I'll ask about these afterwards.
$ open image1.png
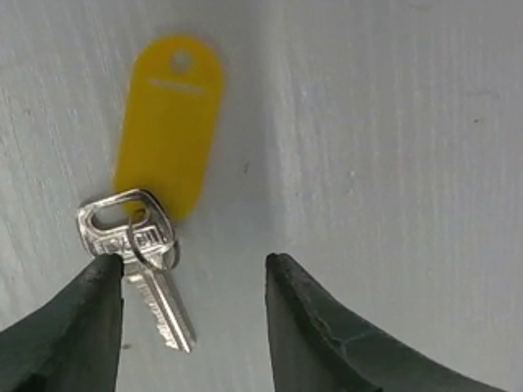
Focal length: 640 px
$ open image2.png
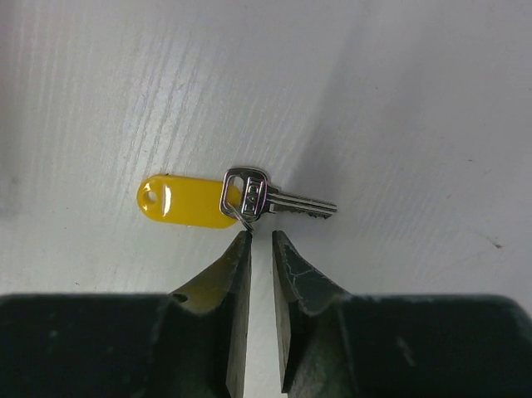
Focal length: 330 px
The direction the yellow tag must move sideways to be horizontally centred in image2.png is right.
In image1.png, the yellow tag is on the left.
